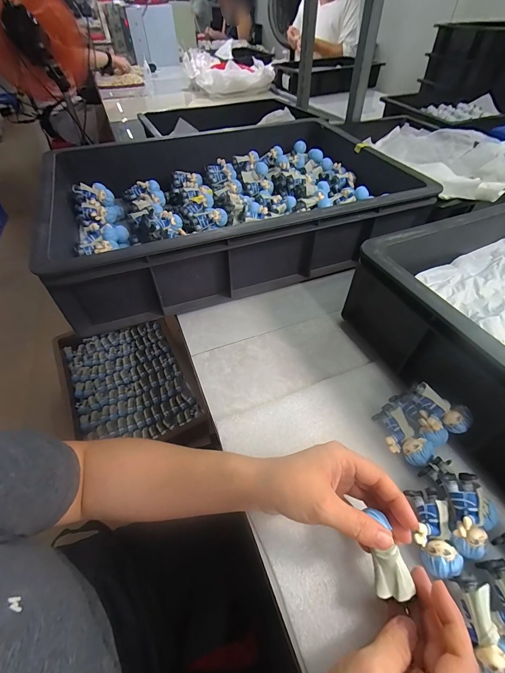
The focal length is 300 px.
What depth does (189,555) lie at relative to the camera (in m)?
0.38

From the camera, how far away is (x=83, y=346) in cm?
117.6

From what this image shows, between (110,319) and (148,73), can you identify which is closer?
(110,319)

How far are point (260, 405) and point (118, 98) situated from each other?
1.96 metres

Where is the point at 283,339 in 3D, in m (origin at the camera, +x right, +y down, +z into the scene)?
(0.043, 0.005, 0.428)

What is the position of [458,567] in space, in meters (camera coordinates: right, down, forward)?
(0.160, 0.180, 0.236)

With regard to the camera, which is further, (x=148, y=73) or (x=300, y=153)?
(x=148, y=73)

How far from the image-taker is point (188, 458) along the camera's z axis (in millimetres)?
278

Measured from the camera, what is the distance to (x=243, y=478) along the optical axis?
246mm

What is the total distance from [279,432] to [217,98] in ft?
5.69

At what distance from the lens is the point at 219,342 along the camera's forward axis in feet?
1.39

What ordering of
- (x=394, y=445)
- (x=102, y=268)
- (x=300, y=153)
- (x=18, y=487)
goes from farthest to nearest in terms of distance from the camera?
(x=300, y=153) → (x=102, y=268) → (x=394, y=445) → (x=18, y=487)

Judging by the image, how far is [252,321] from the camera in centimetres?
45.2

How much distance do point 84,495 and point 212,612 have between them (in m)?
0.22

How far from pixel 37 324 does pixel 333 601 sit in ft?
6.35

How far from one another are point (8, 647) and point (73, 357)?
1.12 m

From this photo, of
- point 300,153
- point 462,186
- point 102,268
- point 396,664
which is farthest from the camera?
point 300,153

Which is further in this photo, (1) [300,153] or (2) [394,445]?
(1) [300,153]

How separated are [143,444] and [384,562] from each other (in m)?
0.23

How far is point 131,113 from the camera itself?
1673 mm

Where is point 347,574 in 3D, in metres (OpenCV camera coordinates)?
(0.079, 0.200, 0.254)

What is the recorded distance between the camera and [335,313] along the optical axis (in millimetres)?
463

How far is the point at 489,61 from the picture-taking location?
43.35 inches
